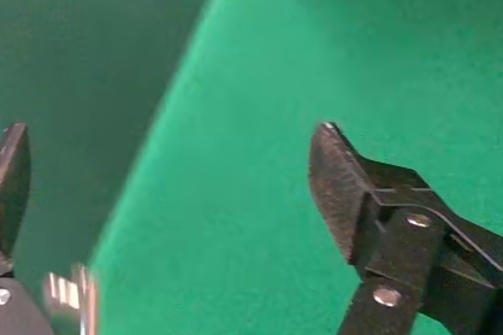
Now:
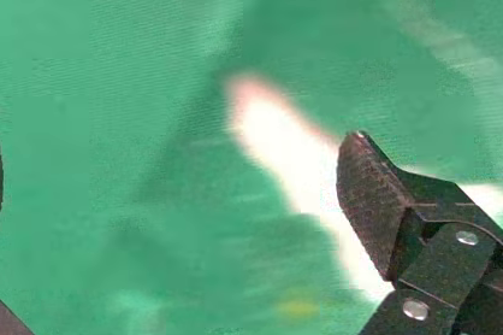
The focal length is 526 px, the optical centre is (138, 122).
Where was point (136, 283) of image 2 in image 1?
out of view
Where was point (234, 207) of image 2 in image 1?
out of view
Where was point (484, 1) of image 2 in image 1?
out of view
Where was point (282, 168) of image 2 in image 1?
out of view
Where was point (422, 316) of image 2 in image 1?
on the gripper
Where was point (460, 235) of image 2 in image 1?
on the gripper
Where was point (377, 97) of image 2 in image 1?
out of view
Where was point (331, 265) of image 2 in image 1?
out of view
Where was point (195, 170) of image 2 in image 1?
out of view
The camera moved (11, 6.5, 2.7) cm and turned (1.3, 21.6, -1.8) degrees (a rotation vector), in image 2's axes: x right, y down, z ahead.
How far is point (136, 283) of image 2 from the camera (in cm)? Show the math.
In image 1: out of view, so can't triangulate
Estimated depth ≈ 24.2 cm
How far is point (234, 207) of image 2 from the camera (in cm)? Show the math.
In image 1: out of view, so can't triangulate
Estimated depth ≈ 22.1 cm
